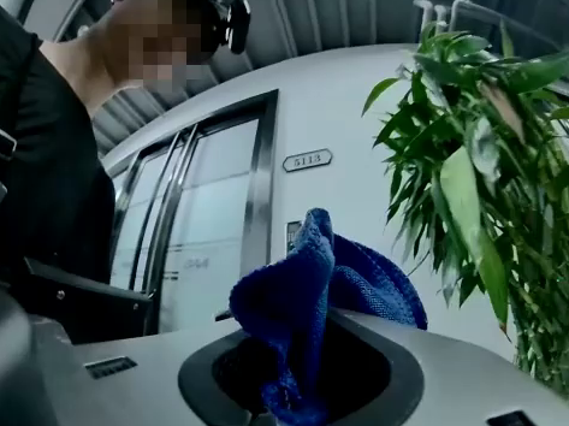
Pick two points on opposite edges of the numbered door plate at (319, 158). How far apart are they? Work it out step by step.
True span ≈ 26.4 cm
Opposite edges: (282, 165), (331, 155)
Span in pixels = √((331 - 282)² + (165 - 155)²) = 50 px
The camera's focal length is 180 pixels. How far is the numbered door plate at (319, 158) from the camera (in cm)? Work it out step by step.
Depth = focal length · true span / span in pixels = 180 · 26.4 / 50 = 95.0 cm
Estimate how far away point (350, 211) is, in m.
0.772
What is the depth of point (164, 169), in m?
1.319
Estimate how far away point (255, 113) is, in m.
1.353
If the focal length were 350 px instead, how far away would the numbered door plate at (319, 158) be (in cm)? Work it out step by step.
Depth = focal length · true span / span in pixels = 350 · 26.4 / 50 = 184.8 cm
